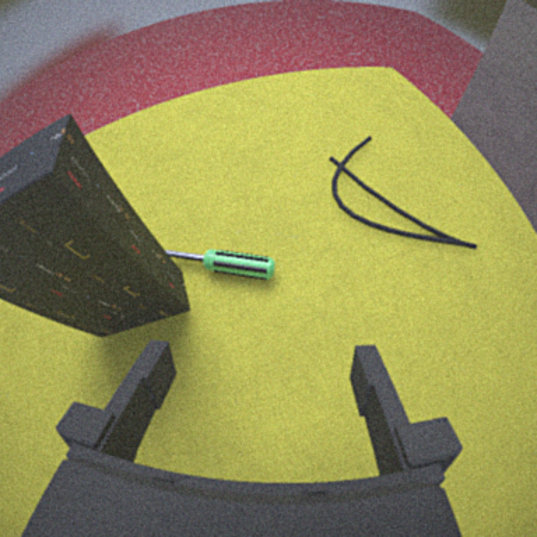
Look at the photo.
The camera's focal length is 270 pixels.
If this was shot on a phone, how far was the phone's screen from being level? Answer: 23°
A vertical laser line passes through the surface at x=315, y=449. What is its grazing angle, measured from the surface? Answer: 90°
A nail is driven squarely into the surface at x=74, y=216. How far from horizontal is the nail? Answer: 0°
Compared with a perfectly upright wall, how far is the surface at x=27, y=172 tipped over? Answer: 90°
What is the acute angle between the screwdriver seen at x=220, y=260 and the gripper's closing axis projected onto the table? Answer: 8°
